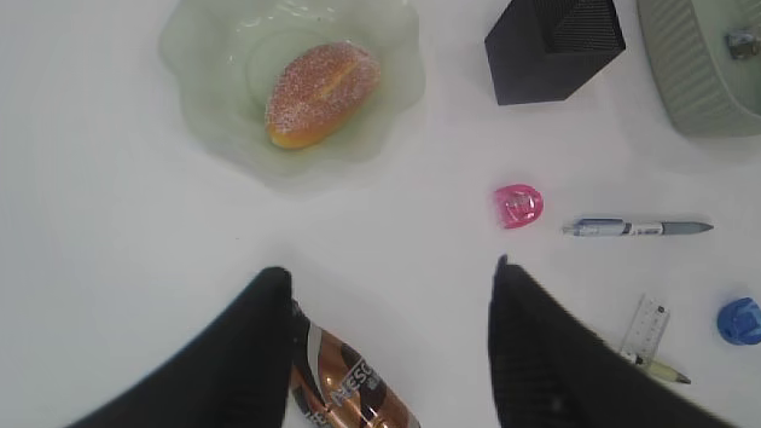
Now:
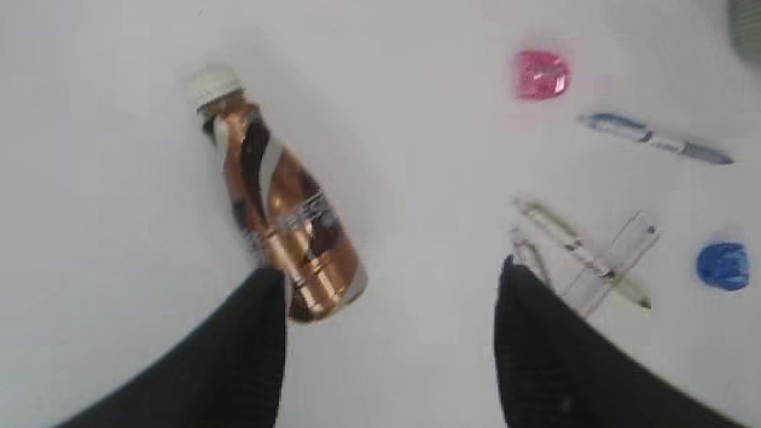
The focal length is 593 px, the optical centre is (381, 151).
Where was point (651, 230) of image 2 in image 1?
[661, 309]
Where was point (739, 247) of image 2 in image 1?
[749, 301]
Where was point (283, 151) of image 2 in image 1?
[322, 334]
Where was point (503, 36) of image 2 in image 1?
[476, 183]
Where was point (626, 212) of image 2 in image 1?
[633, 299]
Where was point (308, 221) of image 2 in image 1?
[356, 389]
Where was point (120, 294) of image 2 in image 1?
out of view
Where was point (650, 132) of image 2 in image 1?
[628, 224]
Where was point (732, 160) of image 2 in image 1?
[711, 225]
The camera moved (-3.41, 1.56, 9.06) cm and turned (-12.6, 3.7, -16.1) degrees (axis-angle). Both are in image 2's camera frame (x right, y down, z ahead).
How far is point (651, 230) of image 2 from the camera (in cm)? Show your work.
Match in image 1: (661, 309)
Lens distortion: small
Without the rotation = (661, 309) rotated by (12.6, -3.7, 16.1) degrees = (572, 235)
Disparity in x = 572 - 651 = -79 px
Pixels from centre = 572 - 381 = 191 px
Depth = (focal length · move right - pixels from centre · move ahead) / disparity = (593 · (-3.41) - 191 · 9.06) / (-79) = (-2022.13 - 1730.46) / (-79) = -3752.59 / (-79) = 47.5 cm
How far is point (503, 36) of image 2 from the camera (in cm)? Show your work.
Match in image 1: (476, 183)
Lens distortion: small
Without the rotation = (476, 183) rotated by (12.6, -3.7, 16.1) degrees = (444, 74)
Disparity in x = 444 - 503 = -59 px
Pixels from centre = 444 - 381 = 63 px
Depth = (focal length · move right - pixels from centre · move ahead) / disparity = (593 · (-3.41) - 63 · 9.06) / (-59) = (-2022.13 - 570.78) / (-59) = -2592.91 / (-59) = 43.9 cm
